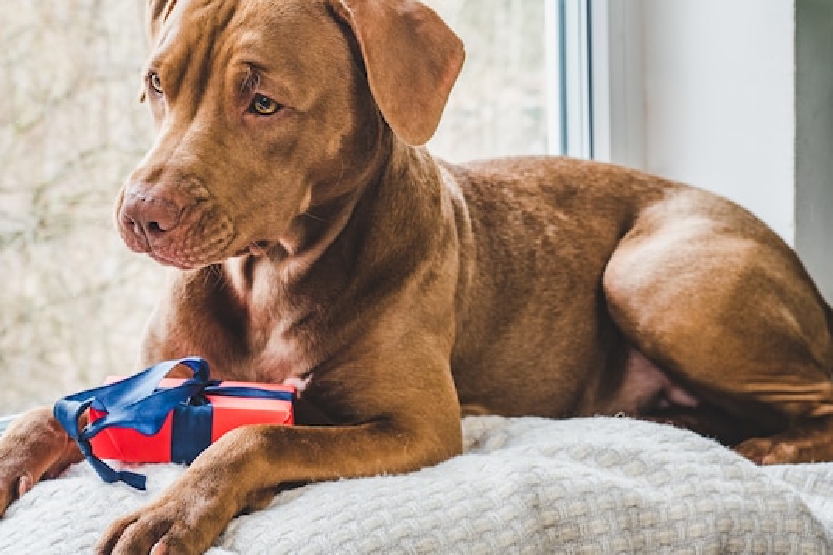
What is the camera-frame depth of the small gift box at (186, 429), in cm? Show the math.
Opposite edges: (87, 461), (293, 388)
Physical size across the line of sight: about 13.6 cm
Size in the image = sqrt((293 - 87)^2 + (461 - 388)^2) = 219 px
Focal length: about 1550 px
Distance from the camera = focal length * physical size / size in the image = 1550 * 13.6 / 219 = 96.3 cm
